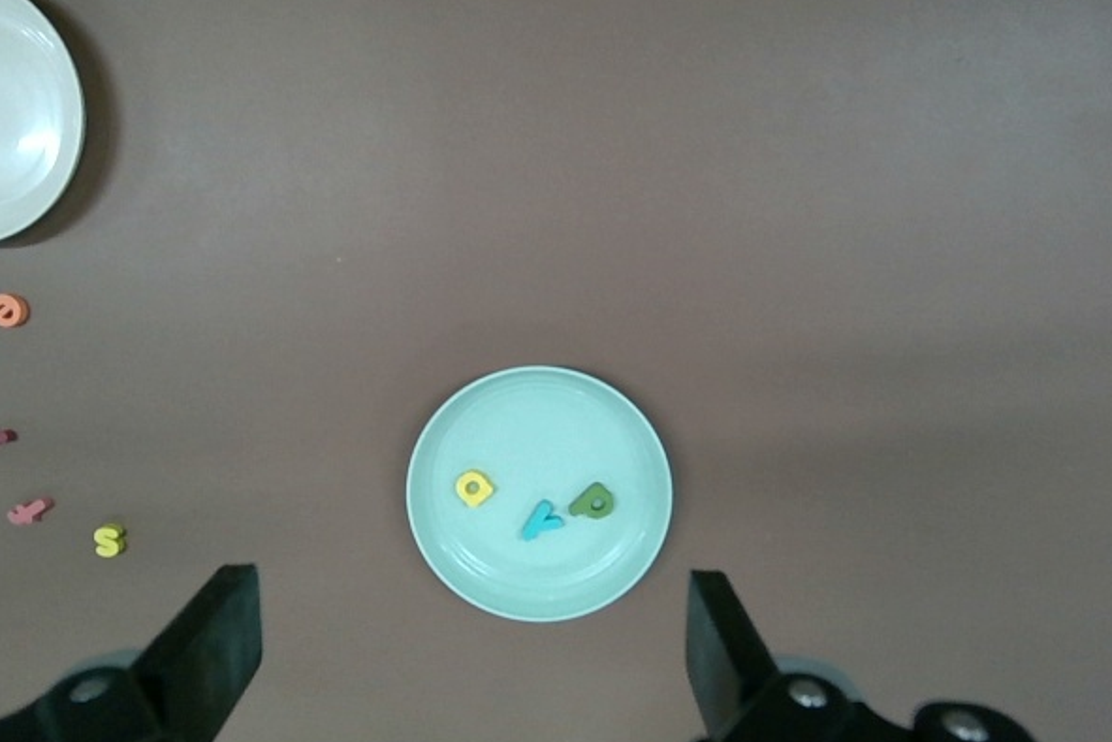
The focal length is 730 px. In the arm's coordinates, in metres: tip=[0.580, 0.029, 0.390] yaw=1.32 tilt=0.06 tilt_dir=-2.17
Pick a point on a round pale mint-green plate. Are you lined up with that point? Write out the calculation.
Round pale mint-green plate: at (550, 432)
Where the gripper would land: (539, 351)
Error right in the picture: about 0.008 m
Error up in the picture: about -0.062 m
Picture right, in the arm's axes = (cos(yaw), sin(yaw)) = (cos(1.32), sin(1.32)) = (0.248, 0.969)
Picture up, in the arm's axes = (-sin(yaw), cos(yaw)) = (-0.969, 0.248)
Move = error right * picture right + error up * picture up = 0.008 * (0.248, 0.969) + (-0.062) * (-0.969, 0.248) = (0.062, -0.008) m
New position = tip + move = (0.580, 0.029) + (0.062, -0.008) = (0.642, 0.021) m
Distance to move = sqrt(0.062^2 + (-0.008)^2) = 0.063 m
Lined up (within 0.02 m)? 0.063 >= 0.02, so no
